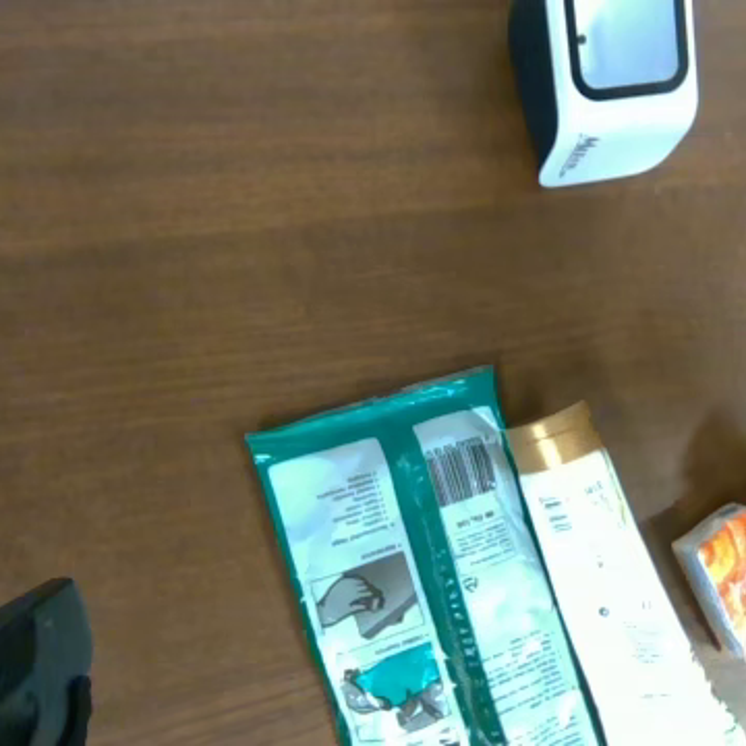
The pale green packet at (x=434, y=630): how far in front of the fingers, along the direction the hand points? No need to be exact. About 19cm.
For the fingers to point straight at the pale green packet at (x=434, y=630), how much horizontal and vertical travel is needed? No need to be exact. About 0cm right and 20cm down.
